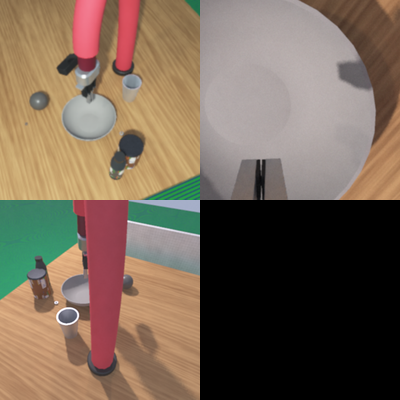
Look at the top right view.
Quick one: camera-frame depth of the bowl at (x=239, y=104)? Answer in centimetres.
23.3 centimetres
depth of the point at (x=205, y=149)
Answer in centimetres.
23.7 centimetres
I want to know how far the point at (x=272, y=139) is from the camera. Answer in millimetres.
246 millimetres
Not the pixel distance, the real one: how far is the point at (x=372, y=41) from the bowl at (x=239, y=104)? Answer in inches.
4.8 inches
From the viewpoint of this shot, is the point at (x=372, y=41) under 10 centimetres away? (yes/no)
no
